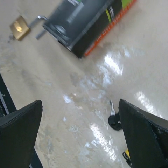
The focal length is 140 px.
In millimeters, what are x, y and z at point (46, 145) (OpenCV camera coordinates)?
(-90, 147, 321)

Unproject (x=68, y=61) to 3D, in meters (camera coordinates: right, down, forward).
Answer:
(-0.040, -0.056, 0.345)

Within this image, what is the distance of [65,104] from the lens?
325 mm

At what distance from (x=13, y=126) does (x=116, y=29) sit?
30.3 centimetres

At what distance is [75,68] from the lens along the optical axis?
1.099 ft

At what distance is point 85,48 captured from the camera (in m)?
0.290

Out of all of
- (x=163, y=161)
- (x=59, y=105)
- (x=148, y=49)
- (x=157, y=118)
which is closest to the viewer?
(x=163, y=161)

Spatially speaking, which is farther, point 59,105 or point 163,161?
point 59,105

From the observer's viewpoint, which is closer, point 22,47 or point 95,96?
point 95,96

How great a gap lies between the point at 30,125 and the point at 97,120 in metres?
0.197

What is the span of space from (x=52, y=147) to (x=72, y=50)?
0.224 m

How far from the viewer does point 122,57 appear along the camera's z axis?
0.301 meters

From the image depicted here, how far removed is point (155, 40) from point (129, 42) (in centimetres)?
5.2

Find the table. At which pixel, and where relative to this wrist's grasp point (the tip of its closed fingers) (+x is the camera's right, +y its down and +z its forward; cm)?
(72, 80), offset (-2.5, -2.8, 18.3)

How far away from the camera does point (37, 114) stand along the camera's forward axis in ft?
0.431

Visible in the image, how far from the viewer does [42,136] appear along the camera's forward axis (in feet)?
1.080

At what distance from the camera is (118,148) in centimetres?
26.9

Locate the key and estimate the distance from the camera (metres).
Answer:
(115,119), 0.270 metres

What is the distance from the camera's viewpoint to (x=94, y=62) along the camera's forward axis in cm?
32.1
